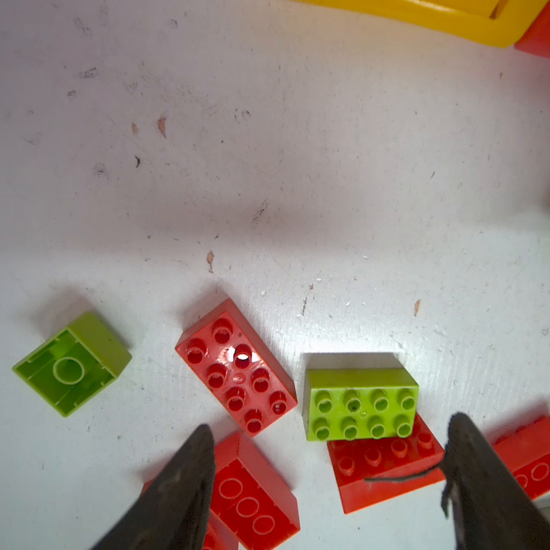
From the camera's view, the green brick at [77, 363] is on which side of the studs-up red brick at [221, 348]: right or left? left
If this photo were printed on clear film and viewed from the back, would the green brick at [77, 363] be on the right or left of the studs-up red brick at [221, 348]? right
